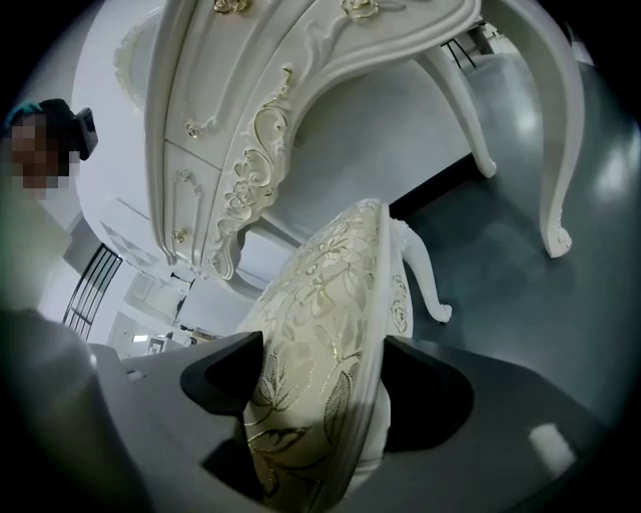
Question: which one is more distant the surface at (260,153) or the surface at (194,316)
A) the surface at (194,316)
B) the surface at (260,153)
Answer: A)

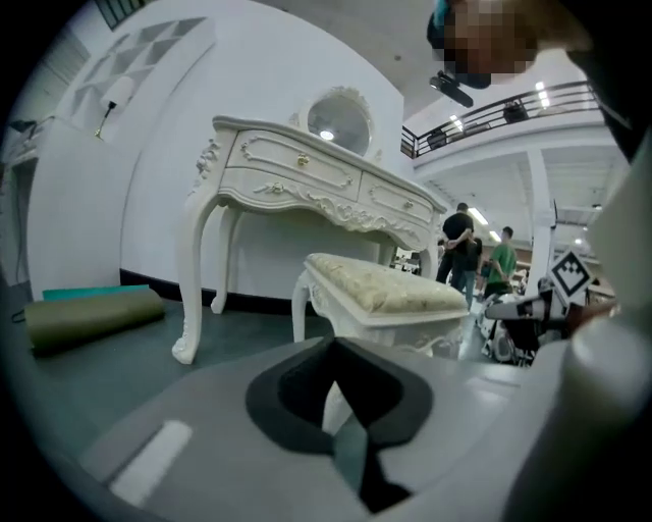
Question: which one is more distant the surface at (321,129) or the dressing table located at (296,172)
A) the dressing table located at (296,172)
B) the surface at (321,129)
Answer: B)

